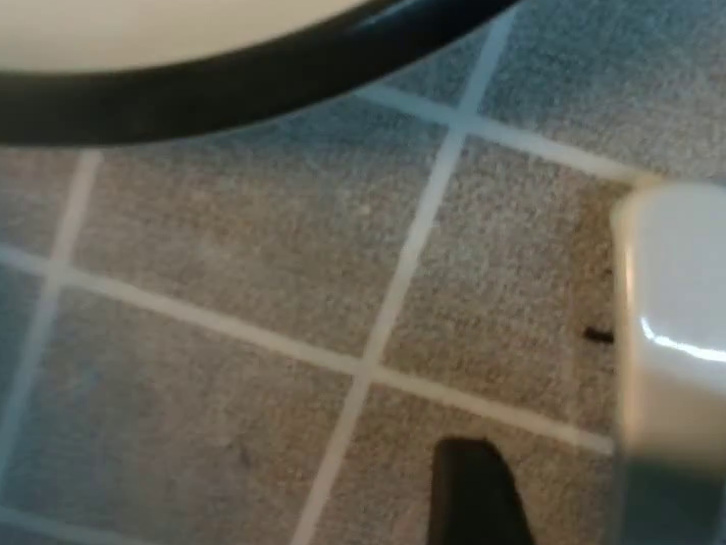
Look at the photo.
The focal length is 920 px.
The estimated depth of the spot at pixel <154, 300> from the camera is 13.6 cm.
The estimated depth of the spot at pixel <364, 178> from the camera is 13.3 cm.
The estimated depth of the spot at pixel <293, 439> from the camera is 14.3 cm.
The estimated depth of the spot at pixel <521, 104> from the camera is 13.1 cm.
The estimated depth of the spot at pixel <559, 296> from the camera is 13.8 cm.
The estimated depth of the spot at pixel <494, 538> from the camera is 9.3 cm.
